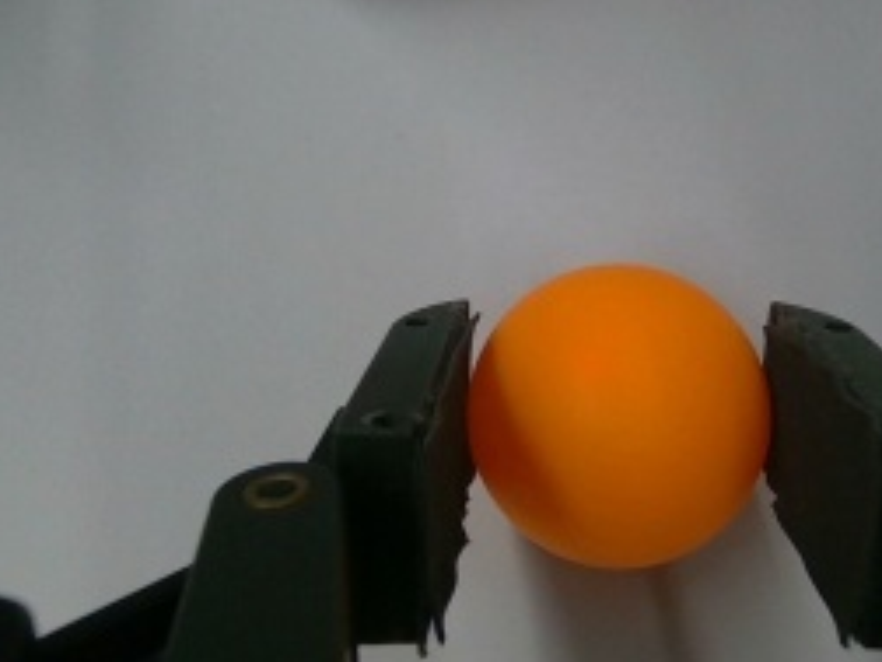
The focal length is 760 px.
Question: For my lab report, what is the width of the orange ball? [cm]
Answer: about 3.4 centimeters

